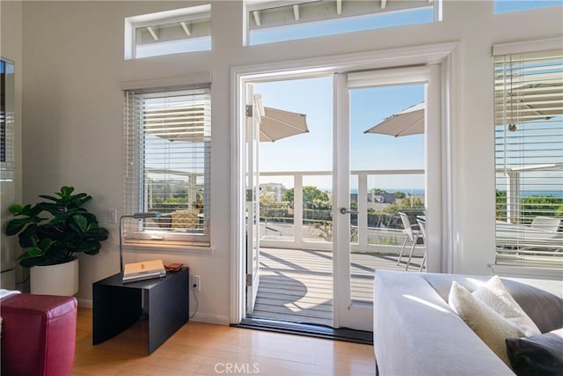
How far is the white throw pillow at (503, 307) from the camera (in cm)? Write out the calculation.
Endpoints: (479, 284), (540, 334)
Real span ≈ 30.2 cm
Span in pixels = √((540 − 479)² + (334 − 284)²) = 79 px
Focal length ≈ 260 px
Depth = focal length × real span ÷ span in pixels = 260 × 30.2 ÷ 79 = 99.4 cm
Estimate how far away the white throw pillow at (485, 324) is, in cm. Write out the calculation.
Endpoints: (447, 301), (509, 363)
Real span ≈ 28.6 cm
Span in pixels = √((509 − 447)² + (363 − 301)²) = 88 px
Depth = focal length × real span ÷ span in pixels = 260 × 28.6 ÷ 88 = 84.5 cm
